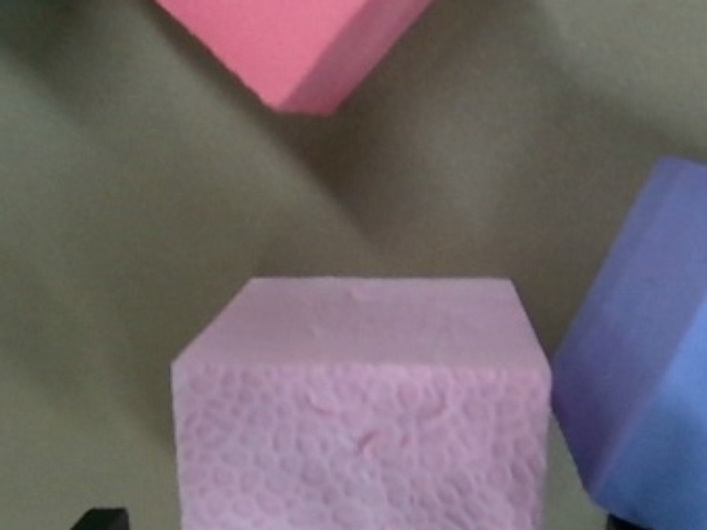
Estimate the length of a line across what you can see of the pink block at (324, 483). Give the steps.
Physical size: about 5.8 cm
Edges: (182, 482), (542, 487)
Size in pixels = sqrt((542 - 182)^2 + (487 - 482)^2) = 360 px
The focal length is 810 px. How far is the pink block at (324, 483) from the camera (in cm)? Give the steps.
Depth = focal length * physical size / size in pixels = 810 * 5.8 / 360 = 13.1 cm
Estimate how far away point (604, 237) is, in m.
0.185
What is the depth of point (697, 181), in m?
0.154
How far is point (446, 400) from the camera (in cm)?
12.8
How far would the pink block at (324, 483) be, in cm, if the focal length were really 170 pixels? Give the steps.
Depth = focal length * physical size / size in pixels = 170 * 5.8 / 360 = 2.7 cm
